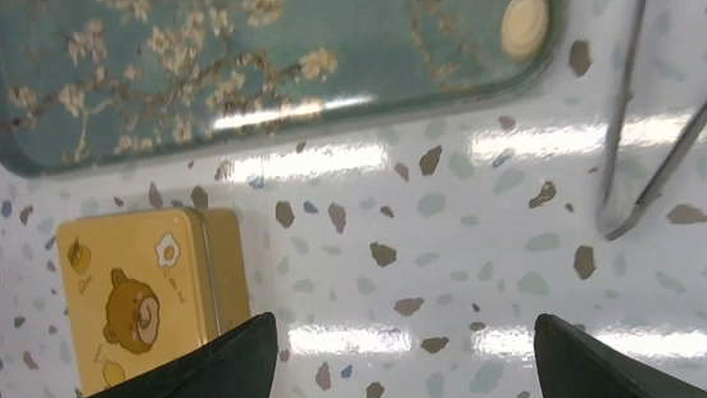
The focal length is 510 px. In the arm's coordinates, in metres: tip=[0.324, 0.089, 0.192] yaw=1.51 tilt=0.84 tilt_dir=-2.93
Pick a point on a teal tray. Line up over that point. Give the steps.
Teal tray: at (130, 53)
Spot straight below the gripper: (488, 273)
Offset right in the picture ≈ -0.260 m
Offset up in the picture ≈ 0.156 m
Picture right, in the arm's axes = (cos(yaw), sin(yaw)) = (cos(1.51), sin(1.51)) = (0.061, 0.998)
Picture up, in the arm's axes = (-sin(yaw), cos(yaw)) = (-0.998, 0.061)
Move = offset right × picture right + offset up × picture up = -0.260 × (0.061, 0.998) + 0.156 × (-0.998, 0.061) = (-0.172, -0.250) m
Target = tip + move = (0.324, 0.089) + (-0.172, -0.250) = (0.152, -0.161) m
Length of the move = √((-0.172)² + (-0.250)²) = 0.303 m
Already lined up (within 0.02 m)? 0.303 ≥ 0.02, so no
